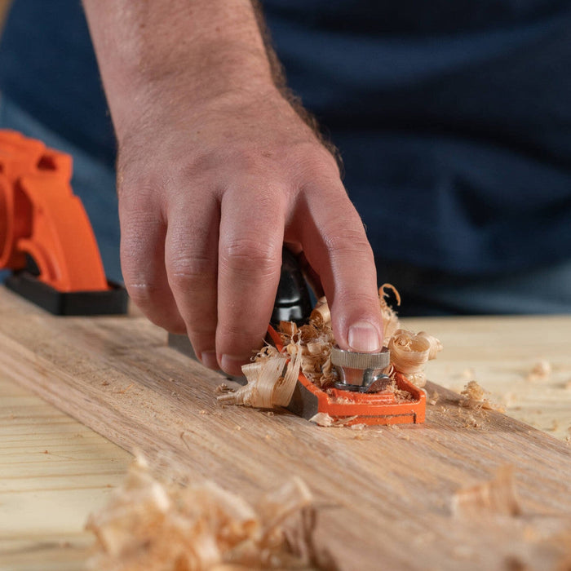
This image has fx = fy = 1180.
Q1. At what distance from the camera does the hand plane located at (x=350, y=365) appear, in mm? Leave out the unit.
A1. 481

Q2. How far apart are the hand plane located at (x=350, y=365) and the curled wood shaving located at (x=267, y=382) in real space, point to point, in mm? Leave out the unit.
A2. 36

Q3. distance from camera to the curled wood shaving located at (x=267, y=382), in mm? Leave out the unit.
A3. 491

Q4. Camera distance of the spot at pixel (x=255, y=407), in mm? Leave out the unit.
A4. 495

